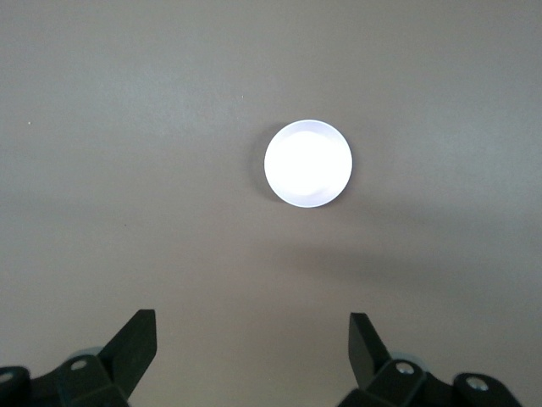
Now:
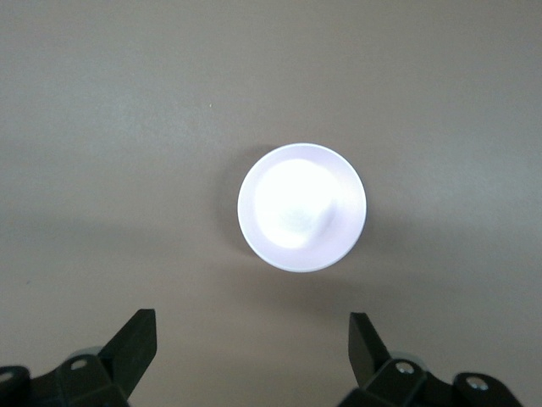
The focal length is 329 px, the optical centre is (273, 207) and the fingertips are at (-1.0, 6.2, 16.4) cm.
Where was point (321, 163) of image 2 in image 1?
[321, 134]
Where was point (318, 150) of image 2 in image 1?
[319, 125]
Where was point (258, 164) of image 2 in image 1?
[276, 136]
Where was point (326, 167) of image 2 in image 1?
[325, 137]
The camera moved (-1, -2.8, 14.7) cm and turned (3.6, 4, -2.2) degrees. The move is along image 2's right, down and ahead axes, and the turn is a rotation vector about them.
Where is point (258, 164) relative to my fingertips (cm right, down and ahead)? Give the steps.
Same point in image 1: (276, 136)
Lens distortion: small
Corrected for the turn = (276, 136) rotated by (-3.6, -4, 2.2) degrees = (255, 157)
Disparity in y = 157 - 164 = -7 px, too small to triangulate
Estimated depth: about 31.2 cm
Right of the camera = (x - centre x) * depth / focal length = (258 - 273) * 31.2 / 329 = -1.4 cm
Down from the camera = (y - centre y) * depth / focal length = (164 - 207) * 31.2 / 329 = -4.1 cm
Offset = (right, down, depth) - fingertips = (-1.4, -4.1, 31.2) - (-1.0, 6.2, 16.4) = (-0.4, -10.3, 14.8) cm
Would the fingertips close on that exact spot? no
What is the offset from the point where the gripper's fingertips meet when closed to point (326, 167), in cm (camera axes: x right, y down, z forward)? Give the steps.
Same point in image 1: (325, 137)
Lens distortion: small
Corrected for the turn = (325, 137) rotated by (-3.6, -4, 2.2) degrees = (303, 160)
Disparity in x = 303 - 326 = -23 px
Pixels from centre = 303 - 273 = 30 px
Depth = (focal length * move right - pixels from centre * move ahead) / disparity = (329 * (-1) - 30 * 14.7) / (-23) = (-329 - 441) / (-23) = -770 / (-23) = 33.5 cm
Right of the camera = (x - centre x) * depth / focal length = (326 - 273) * 33.5 / 329 = 5.4 cm
Down from the camera = (y - centre y) * depth / focal length = (167 - 207) * 33.5 / 329 = -4.1 cm
Offset = (right, down, depth) - fingertips = (5.4, -4.1, 33.5) - (-1.0, 6.2, 16.4) = (6.4, -10.3, 17.1) cm
Would the fingertips close on that exact spot? no
